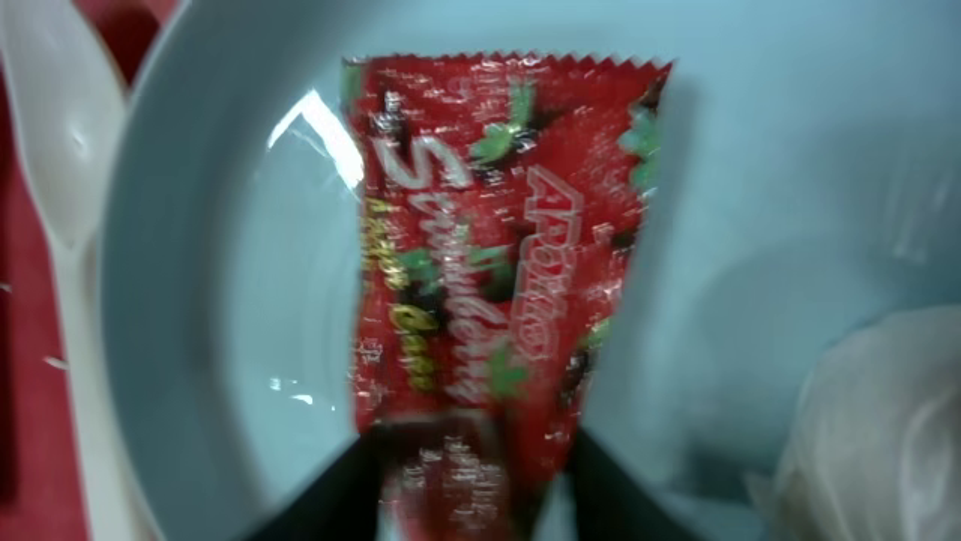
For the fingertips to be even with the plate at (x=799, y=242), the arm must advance 0.5 cm.
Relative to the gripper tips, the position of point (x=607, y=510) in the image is lower.
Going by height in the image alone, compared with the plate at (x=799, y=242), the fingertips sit lower.
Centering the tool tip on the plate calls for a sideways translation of 5.5 cm right.
